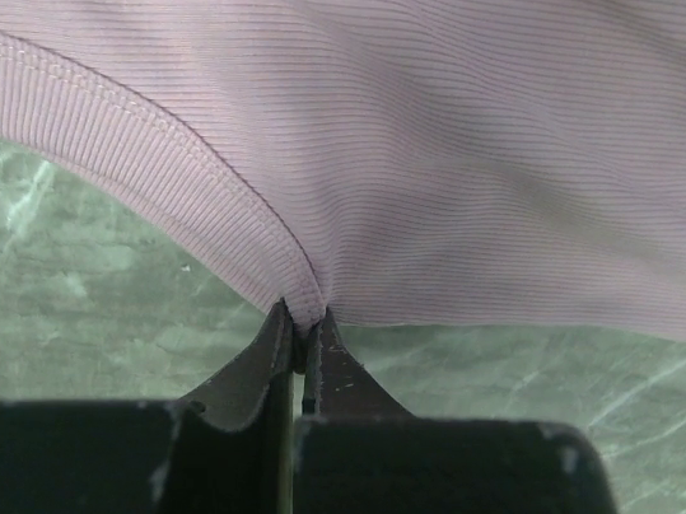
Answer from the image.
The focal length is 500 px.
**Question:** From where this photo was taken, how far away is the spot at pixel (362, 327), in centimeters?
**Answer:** 15.8 centimeters

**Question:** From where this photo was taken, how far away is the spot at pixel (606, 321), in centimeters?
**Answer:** 15.7 centimeters

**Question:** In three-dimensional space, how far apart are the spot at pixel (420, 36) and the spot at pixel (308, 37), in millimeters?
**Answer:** 25 millimeters

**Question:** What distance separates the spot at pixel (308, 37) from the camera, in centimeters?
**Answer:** 10.9 centimeters

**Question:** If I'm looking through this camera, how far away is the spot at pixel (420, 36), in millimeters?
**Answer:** 109 millimeters

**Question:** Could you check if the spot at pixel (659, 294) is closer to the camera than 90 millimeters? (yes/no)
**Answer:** no

